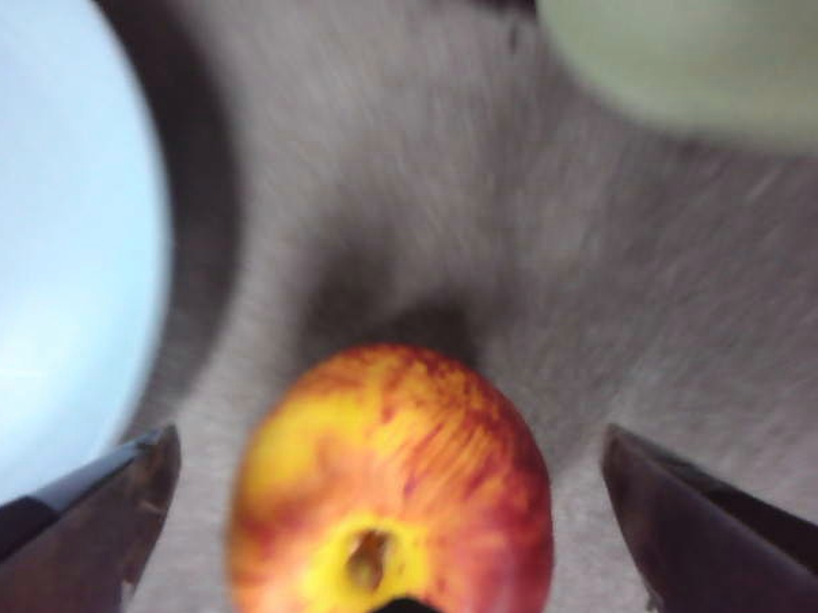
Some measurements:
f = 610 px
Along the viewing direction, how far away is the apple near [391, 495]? 4.3 in
